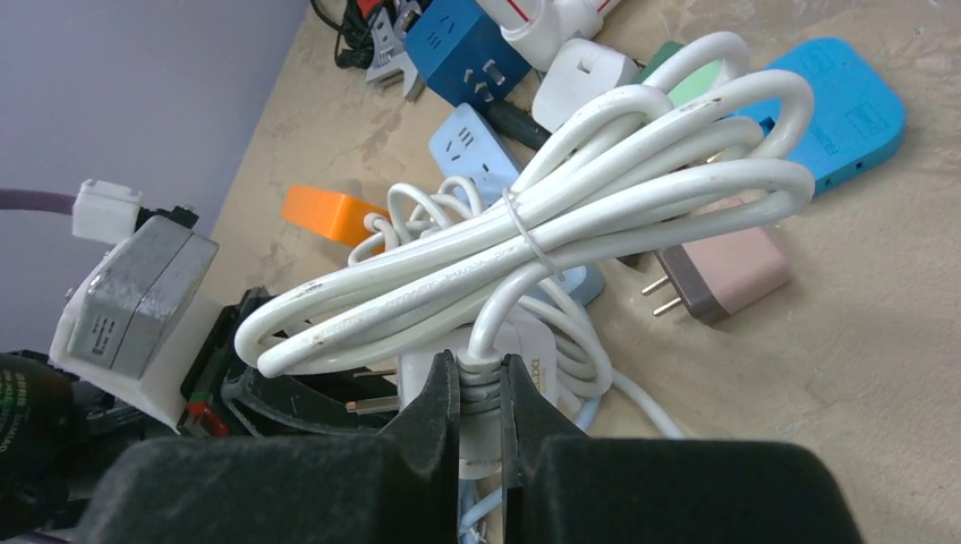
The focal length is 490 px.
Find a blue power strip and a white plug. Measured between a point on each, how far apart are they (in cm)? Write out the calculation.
Blue power strip: pixel (472, 155), depth ≈ 33.1 cm
White plug: pixel (592, 68), depth ≈ 28.4 cm
Gap in the image plane ≈ 8.1 cm
Depth gap = 33.1 − 28.4 = 4.7 cm
Total distance = √(gap in the image plane² + depth gap²) = √(8.1² + 4.7²) = 9.4 cm
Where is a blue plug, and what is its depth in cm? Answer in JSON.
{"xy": [852, 141], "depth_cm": 20.3}
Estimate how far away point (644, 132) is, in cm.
10.7
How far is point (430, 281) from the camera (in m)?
0.120
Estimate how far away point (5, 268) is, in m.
0.538
